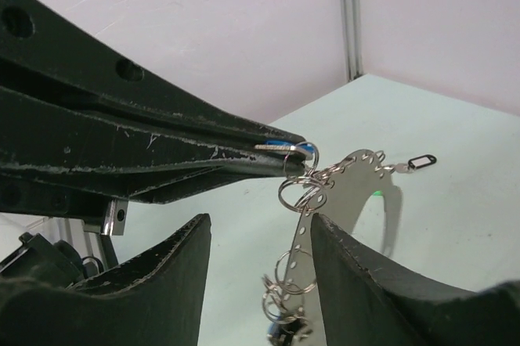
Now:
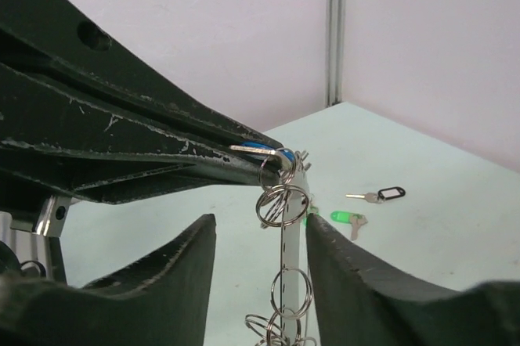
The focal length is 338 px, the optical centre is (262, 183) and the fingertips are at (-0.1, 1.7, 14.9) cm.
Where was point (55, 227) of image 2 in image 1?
[118, 227]
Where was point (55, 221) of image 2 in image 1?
[117, 223]
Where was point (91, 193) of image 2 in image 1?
[143, 197]
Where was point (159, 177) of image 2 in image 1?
[197, 177]
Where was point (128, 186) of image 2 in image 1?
[173, 187]
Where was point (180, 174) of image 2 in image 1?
[215, 173]
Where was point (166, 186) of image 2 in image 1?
[205, 184]
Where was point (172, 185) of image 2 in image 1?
[210, 182]
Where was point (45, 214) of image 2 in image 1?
[108, 217]
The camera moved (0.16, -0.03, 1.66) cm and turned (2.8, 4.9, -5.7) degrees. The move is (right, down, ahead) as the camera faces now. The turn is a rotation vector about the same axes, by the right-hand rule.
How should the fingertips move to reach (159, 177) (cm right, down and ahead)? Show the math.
Match in image 1: (197, 177)
Lens distortion: small
Corrected for the turn = (197, 177) rotated by (-2.8, -4.9, 5.7) degrees = (167, 186)
Parallax in y = 186 − 177 = 9 px, too small to triangulate
Depth by eye ≈ 14.0 cm
Right of the camera = (x − centre x) × depth / focal length = (159 − 262) × 14.0 / 338 = -4.3 cm
Down from the camera = (y − centre y) × depth / focal length = (177 − 183) × 14.0 / 338 = -0.2 cm
From the fingertips = (right, down, depth) − fingertips = (-4.3, -0.2, 14.0) − (-0.1, 1.7, 14.9) = (-4.2, -1.9, -0.9) cm
Between the fingers? no
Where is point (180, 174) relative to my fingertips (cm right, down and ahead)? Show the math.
Match in image 1: (215, 173)
Lens distortion: small
Corrected for the turn = (215, 173) rotated by (-2.8, -4.9, 5.7) degrees = (186, 183)
Parallax in y = 183 − 174 = 9 px, too small to triangulate
Depth by eye ≈ 13.8 cm
Right of the camera = (x − centre x) × depth / focal length = (180 − 262) × 13.8 / 338 = -3.3 cm
Down from the camera = (y − centre y) × depth / focal length = (174 − 183) × 13.8 / 338 = -0.4 cm
From the fingertips = (right, down, depth) − fingertips = (-3.3, -0.4, 13.8) − (-0.1, 1.7, 14.9) = (-3.2, -2.1, -1.1) cm
Between the fingers? no
